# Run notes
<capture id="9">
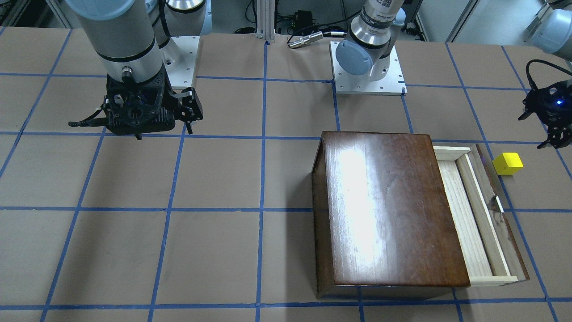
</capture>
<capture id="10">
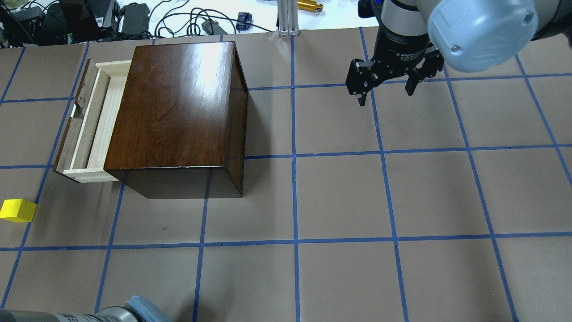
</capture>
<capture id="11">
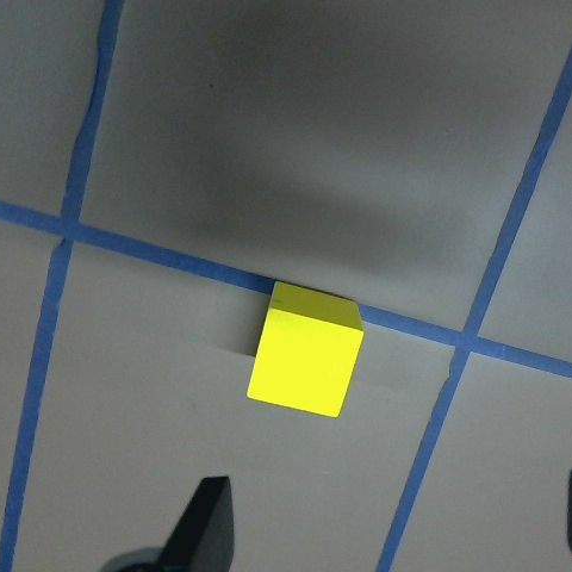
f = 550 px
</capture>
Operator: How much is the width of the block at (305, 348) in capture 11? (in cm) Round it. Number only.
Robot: 5
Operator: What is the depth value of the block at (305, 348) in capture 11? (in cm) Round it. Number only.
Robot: 27
